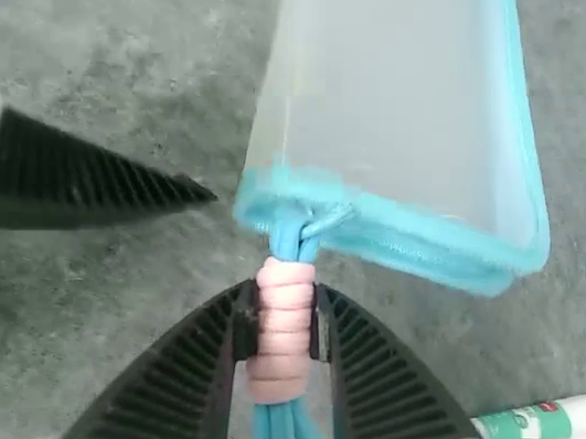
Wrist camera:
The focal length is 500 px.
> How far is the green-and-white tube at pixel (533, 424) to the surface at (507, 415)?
1.3 centimeters
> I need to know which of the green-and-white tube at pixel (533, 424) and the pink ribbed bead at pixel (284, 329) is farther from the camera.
the green-and-white tube
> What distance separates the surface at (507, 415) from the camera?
25.2 centimeters
